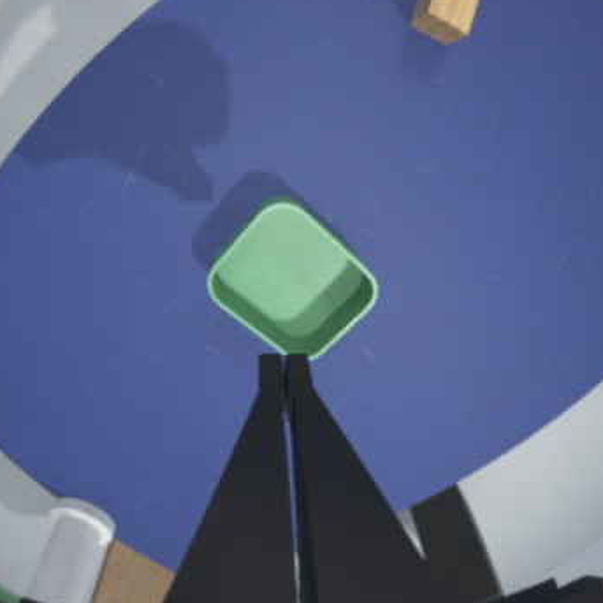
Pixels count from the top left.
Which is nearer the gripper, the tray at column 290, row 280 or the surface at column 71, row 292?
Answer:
tray
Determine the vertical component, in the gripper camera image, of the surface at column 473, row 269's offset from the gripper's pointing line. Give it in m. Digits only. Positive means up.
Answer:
+0.005
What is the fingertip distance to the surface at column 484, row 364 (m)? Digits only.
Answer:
0.241
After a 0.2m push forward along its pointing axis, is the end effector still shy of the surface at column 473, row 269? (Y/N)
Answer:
N.
